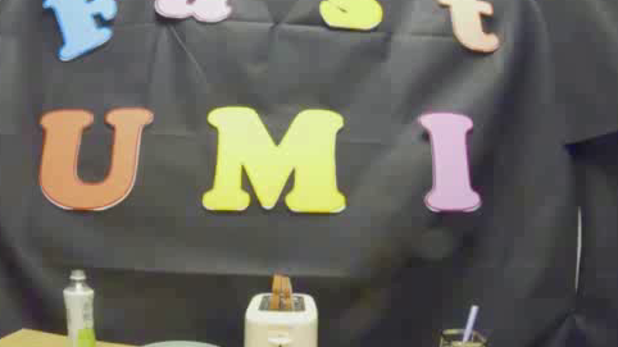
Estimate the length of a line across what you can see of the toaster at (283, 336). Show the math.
True size ≈ 12.0 cm
Opposite edges: (244, 336), (317, 336)
Size in pixels = 317 − 244 = 73 px
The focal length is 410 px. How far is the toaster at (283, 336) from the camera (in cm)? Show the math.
Distance = focal length × true size ÷ size in pixels = 410 × 12.0 ÷ 73 = 67.4 cm
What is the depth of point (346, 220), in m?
0.994
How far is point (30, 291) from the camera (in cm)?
89.5
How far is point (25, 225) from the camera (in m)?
0.904
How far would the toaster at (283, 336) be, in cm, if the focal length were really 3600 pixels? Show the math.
Distance = focal length × true size ÷ size in pixels = 3600 × 12.0 ÷ 73 = 591.8 cm
